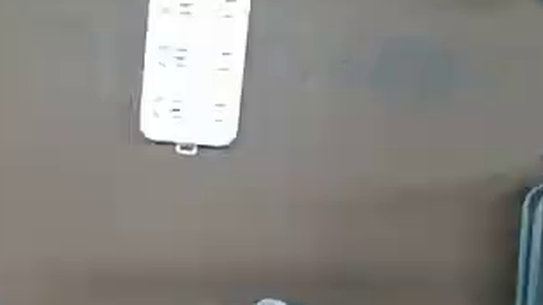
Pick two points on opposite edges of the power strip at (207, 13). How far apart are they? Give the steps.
Real size ≈ 8.1 cm
Opposite edges: (148, 9), (248, 17)
Size in pixels = sqrt((248 - 148)^2 + (17 - 9)^2) = 100 px
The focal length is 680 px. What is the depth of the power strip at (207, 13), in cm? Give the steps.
Depth = focal length * real size / size in pixels = 680 * 8.1 / 100 = 55.1 cm
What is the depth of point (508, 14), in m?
0.56
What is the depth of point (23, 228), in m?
0.60
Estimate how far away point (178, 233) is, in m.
0.60
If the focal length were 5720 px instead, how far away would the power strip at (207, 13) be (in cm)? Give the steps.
Depth = focal length * real size / size in pixels = 5720 * 8.1 / 100 = 463.3 cm
